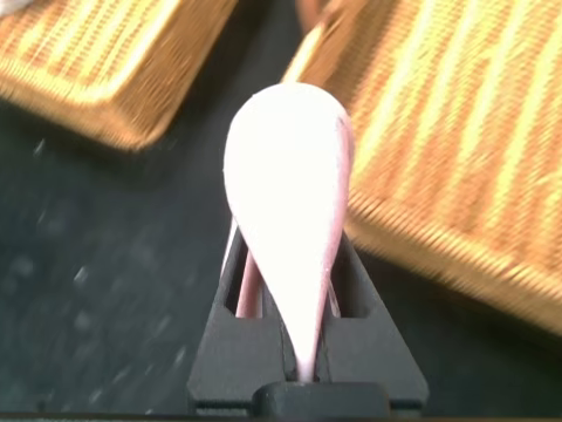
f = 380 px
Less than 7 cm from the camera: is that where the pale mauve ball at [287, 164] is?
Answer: No.
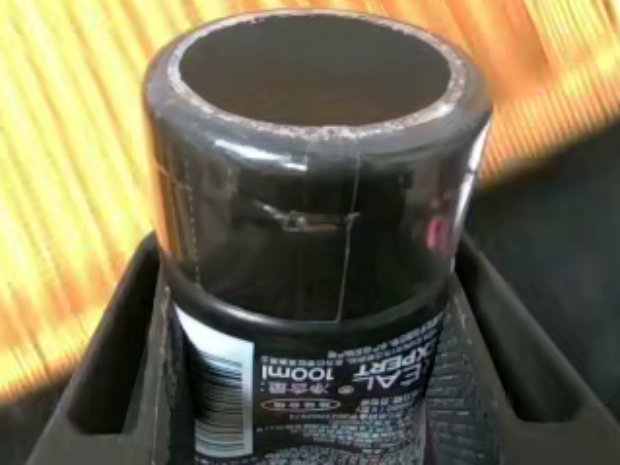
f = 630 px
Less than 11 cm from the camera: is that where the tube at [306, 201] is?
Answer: Yes.
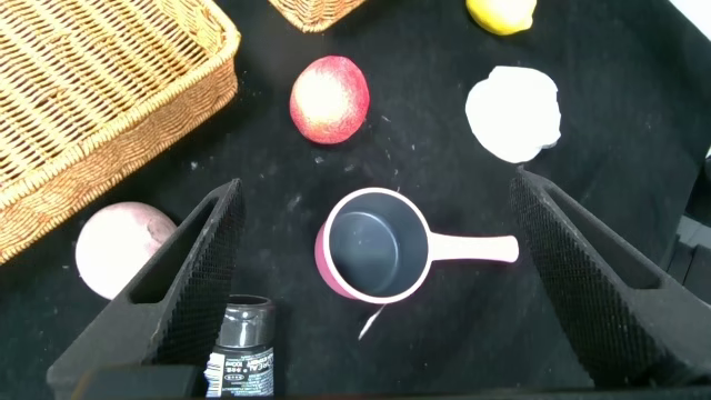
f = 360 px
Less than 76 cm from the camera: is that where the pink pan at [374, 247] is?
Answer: Yes.
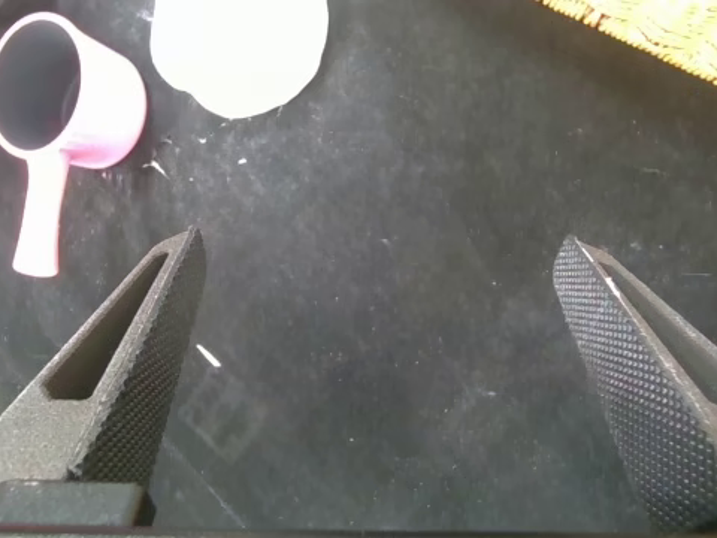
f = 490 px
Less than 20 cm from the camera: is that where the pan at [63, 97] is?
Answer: No.
